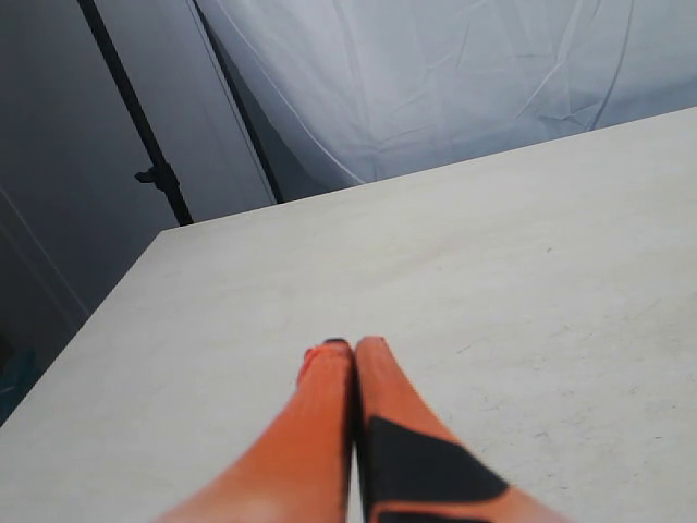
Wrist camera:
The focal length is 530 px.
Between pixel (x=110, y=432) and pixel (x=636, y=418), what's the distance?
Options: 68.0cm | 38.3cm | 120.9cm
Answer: 38.3cm
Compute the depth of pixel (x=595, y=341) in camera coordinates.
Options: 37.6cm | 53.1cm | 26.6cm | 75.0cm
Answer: 37.6cm
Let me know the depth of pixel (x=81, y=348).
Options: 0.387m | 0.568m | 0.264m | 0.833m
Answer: 0.568m
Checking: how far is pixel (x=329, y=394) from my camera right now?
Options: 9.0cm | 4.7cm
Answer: 9.0cm
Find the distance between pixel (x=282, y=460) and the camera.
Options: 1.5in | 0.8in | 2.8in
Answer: 2.8in
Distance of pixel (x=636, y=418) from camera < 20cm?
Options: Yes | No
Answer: No
